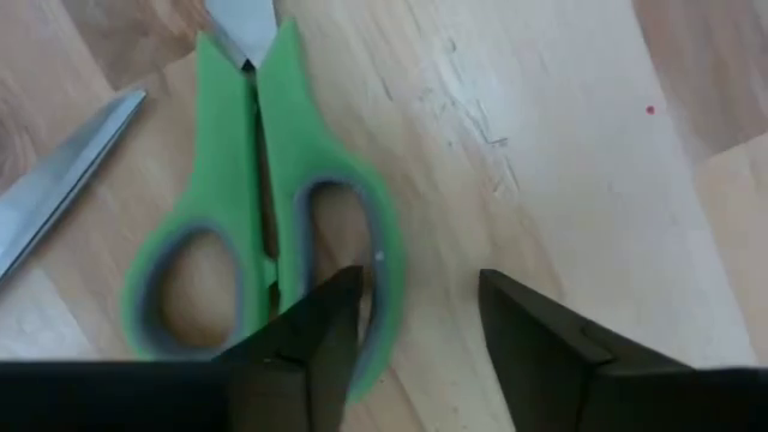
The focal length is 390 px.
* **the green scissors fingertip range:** 1.8 inches
